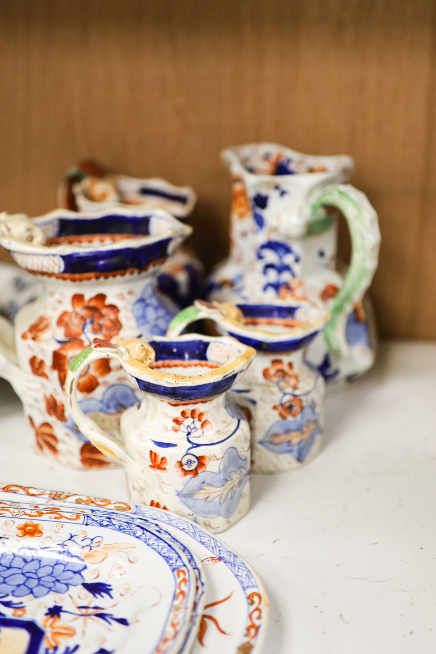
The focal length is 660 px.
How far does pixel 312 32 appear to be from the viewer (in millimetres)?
808

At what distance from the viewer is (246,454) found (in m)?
0.53

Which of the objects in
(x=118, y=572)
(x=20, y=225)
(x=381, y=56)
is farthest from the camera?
(x=381, y=56)

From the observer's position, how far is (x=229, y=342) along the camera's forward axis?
21.0 inches

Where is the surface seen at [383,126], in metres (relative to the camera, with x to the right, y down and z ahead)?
(0.21, -0.25, 0.82)

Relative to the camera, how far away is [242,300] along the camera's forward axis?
662mm

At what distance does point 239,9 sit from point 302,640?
719mm

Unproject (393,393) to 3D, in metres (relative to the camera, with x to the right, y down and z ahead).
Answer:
(0.20, 0.08, 0.76)

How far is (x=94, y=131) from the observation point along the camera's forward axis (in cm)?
93

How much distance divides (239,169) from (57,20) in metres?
0.37

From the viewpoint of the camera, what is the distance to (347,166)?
2.33ft

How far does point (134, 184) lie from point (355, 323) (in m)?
0.34

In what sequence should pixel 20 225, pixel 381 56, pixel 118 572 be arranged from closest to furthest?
pixel 118 572, pixel 20 225, pixel 381 56

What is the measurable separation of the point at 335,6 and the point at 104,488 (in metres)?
0.61

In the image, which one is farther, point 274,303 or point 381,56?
point 381,56

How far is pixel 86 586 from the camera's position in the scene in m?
0.44

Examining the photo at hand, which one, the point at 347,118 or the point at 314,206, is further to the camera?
the point at 347,118

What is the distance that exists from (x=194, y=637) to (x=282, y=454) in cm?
24

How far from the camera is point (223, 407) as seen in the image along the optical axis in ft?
1.72

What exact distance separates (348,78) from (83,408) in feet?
1.72

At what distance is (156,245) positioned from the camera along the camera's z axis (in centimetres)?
58

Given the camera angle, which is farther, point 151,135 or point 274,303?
point 151,135

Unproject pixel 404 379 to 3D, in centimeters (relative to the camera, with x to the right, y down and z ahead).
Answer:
(22, 6, 79)
